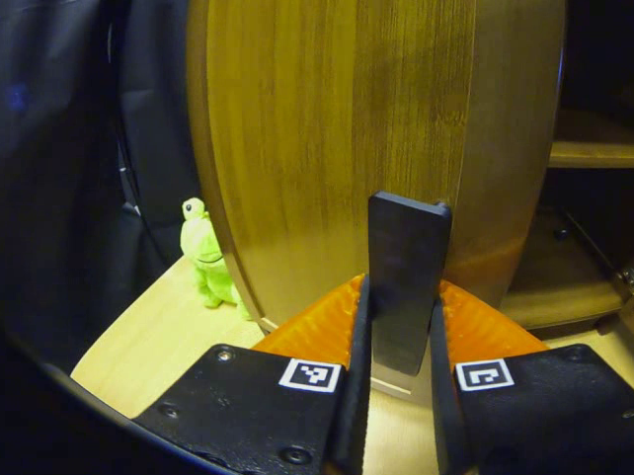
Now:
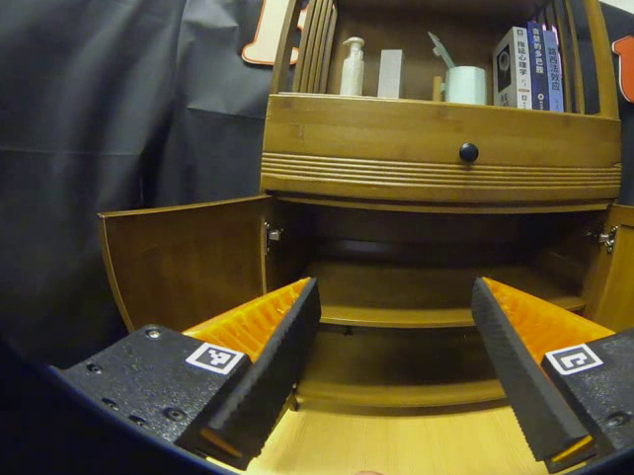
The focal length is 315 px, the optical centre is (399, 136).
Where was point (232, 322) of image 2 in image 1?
on the gripper
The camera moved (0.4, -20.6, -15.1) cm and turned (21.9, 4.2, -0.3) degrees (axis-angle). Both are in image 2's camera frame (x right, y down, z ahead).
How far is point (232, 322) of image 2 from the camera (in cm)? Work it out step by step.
Same point in image 1: it moves with the camera, so can't triangulate
Estimated depth ≈ 8.4 cm
